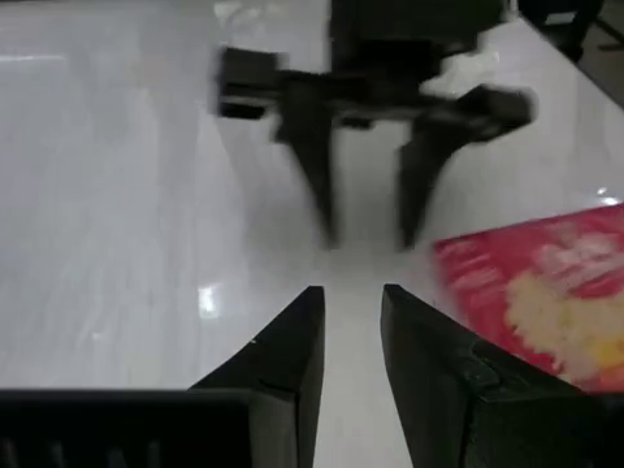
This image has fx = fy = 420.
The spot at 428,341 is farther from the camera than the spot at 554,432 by 1.3 inches.
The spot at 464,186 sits 11.9 inches from the camera.
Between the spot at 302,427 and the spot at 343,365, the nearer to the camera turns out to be the spot at 302,427.
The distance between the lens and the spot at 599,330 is 8.6 inches.
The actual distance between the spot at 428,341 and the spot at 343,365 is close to 6.0 inches.
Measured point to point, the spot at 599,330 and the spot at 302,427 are 8.4 inches apart.
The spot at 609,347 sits 8.3 inches from the camera.
